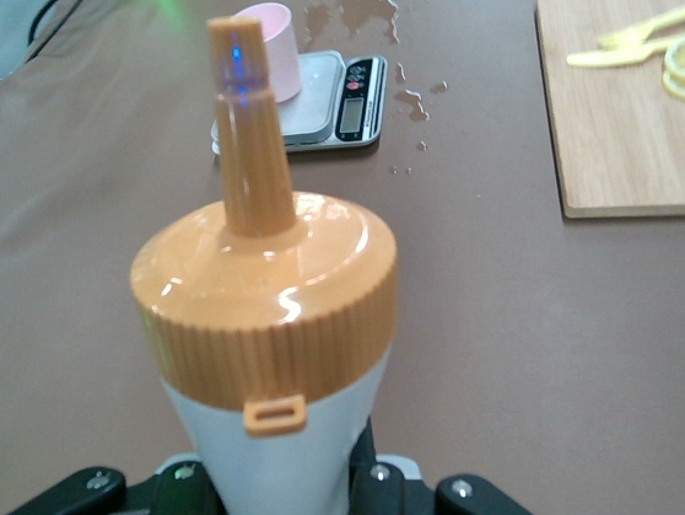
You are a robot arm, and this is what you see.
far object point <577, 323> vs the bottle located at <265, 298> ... point <577, 323>
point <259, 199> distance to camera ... 8.5 centimetres
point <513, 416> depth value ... 35.5 centimetres
